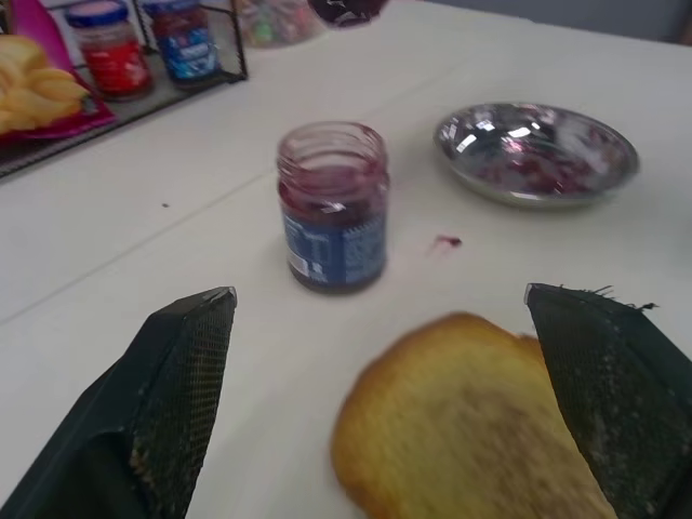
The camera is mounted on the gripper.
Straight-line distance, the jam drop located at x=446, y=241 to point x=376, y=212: 3.1 in.
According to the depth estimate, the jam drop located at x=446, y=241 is 10.7 in from the camera.
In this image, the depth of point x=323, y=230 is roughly 8.1 in.
